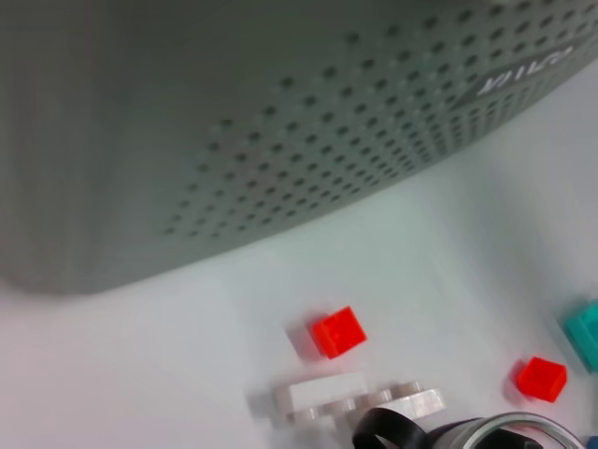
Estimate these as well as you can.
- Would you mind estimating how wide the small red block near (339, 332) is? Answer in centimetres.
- 1.9 cm
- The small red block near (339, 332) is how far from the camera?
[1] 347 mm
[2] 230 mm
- [2] 230 mm
